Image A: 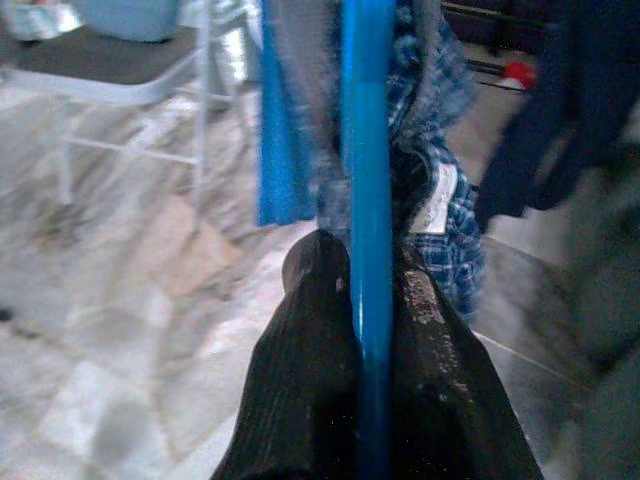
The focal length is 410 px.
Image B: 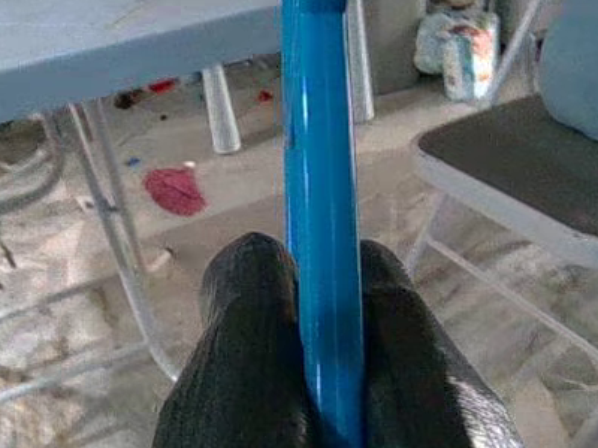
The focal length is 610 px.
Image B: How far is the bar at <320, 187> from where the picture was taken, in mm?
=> 69 mm
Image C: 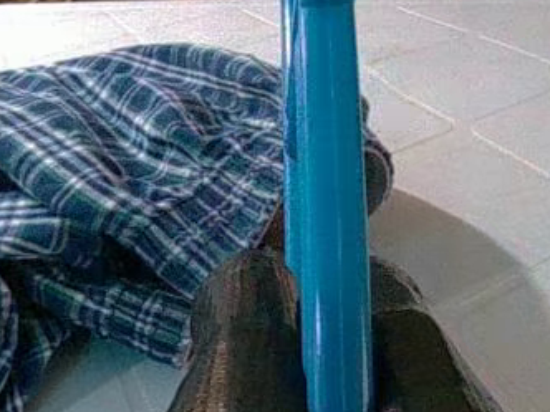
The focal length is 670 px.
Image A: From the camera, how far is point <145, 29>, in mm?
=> 945 mm
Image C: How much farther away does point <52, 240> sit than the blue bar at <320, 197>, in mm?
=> 139 mm
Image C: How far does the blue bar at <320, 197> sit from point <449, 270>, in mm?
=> 220 mm
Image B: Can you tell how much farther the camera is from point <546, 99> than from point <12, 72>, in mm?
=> 509 mm
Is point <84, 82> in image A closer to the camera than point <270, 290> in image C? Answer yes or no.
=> No
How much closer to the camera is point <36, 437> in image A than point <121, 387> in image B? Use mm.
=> 333 mm
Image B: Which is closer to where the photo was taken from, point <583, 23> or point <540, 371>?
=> Point <583, 23>
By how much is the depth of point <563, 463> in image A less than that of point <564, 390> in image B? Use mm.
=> 233 mm
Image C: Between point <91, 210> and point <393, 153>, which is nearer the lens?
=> Point <91, 210>
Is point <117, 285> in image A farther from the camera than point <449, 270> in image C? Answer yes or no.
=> Yes
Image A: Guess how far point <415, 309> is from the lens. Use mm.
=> 66 mm
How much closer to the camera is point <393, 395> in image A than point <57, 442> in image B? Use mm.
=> 968 mm
